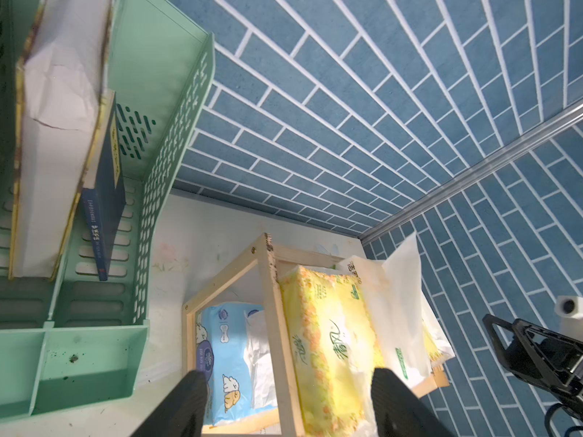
closer to camera (the yellow pack at (324, 340) vs the point at (312, 246)): The yellow pack at (324, 340)
closer to camera (the point at (509, 109) vs the point at (178, 352)): The point at (178, 352)
the point at (534, 284) distance to camera: 60.3 centimeters
greater camera distance (the point at (571, 44), the point at (472, 248)): The point at (472, 248)
sensor-to-point at (364, 199) distance: 73.4 centimeters
